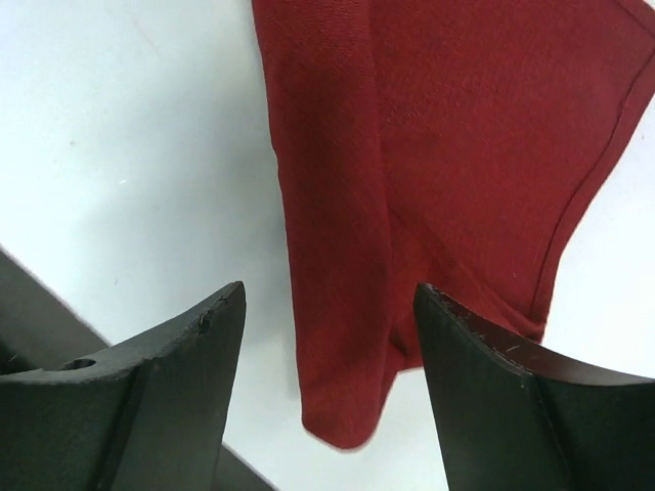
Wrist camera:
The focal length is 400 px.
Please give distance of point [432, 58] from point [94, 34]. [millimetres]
They're about 145 millimetres apart.
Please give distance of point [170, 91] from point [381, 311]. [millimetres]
They're about 129 millimetres apart.
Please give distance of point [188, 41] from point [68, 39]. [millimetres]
They're about 43 millimetres apart.
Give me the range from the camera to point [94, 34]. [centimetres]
Somewhere near 15.1 centimetres.
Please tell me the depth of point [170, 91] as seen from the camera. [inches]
Roughly 6.4 inches.
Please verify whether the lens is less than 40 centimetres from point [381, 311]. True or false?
true
